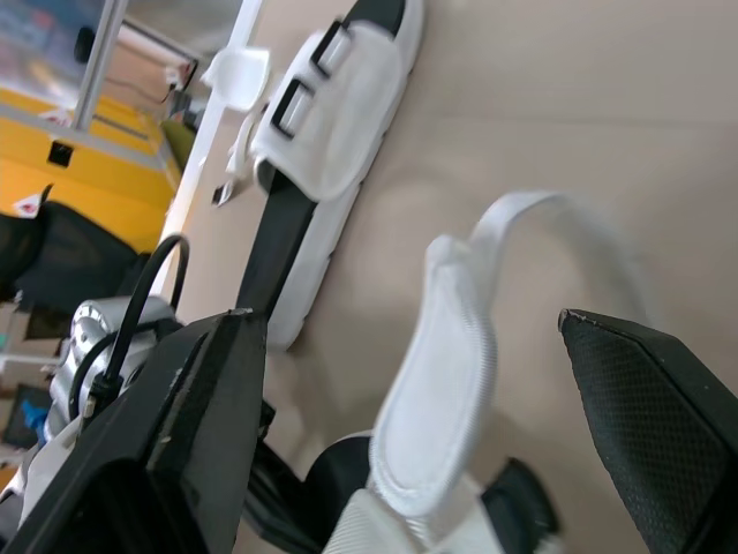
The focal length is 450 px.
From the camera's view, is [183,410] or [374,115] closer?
[183,410]

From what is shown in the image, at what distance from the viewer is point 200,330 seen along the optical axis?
79mm

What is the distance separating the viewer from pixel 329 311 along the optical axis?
0.30 meters

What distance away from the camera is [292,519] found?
0.22 m

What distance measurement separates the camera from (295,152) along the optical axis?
264mm

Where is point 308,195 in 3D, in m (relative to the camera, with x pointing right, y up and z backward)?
(-0.038, 0.051, -0.274)

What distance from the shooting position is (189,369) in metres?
0.07

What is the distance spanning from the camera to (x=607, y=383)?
3.30 inches

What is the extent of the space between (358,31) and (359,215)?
0.363 feet

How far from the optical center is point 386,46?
0.27 meters

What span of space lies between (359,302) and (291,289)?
1.86 inches

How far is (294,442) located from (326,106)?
0.688 feet

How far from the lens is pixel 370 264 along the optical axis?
0.28m

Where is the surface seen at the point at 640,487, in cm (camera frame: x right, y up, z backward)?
(4.5, -3.4, -7.3)

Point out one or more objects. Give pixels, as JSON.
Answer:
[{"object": "raised strap", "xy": [444, 369]}]

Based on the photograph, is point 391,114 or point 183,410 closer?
point 183,410

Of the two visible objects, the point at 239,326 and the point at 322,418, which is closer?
the point at 239,326

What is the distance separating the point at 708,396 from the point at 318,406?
0.778 feet
